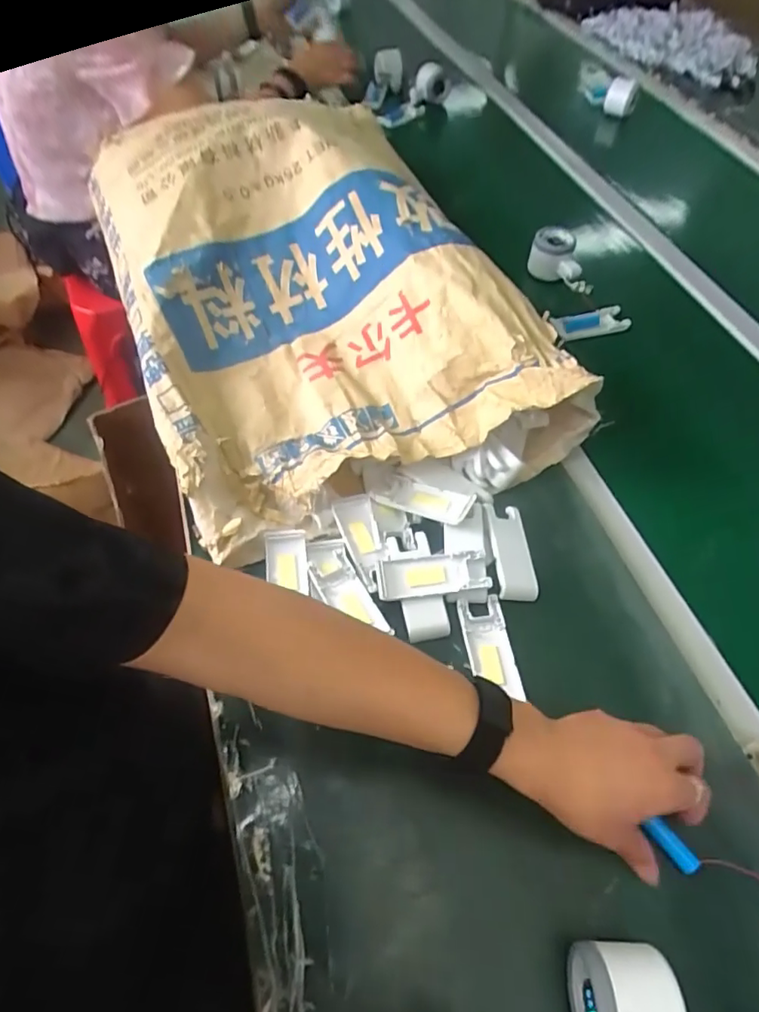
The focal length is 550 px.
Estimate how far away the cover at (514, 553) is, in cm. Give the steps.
Endpoints: (508, 506), (525, 602)
Actual size ≈ 9.6 cm
Size in pixels = √((525 − 508)² + (602 − 506)²) = 97 px
Distance = focal length × actual size / size in pixels = 550 × 9.6 / 97 = 54.4 cm
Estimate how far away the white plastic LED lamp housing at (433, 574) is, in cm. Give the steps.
Endpoints: (377, 581), (486, 571)
Actual size ≈ 10.3 cm
Size in pixels = √((486 − 377)² + (581 − 571)²) = 109 px
Distance = focal length × actual size / size in pixels = 550 × 10.3 / 109 = 52.0 cm
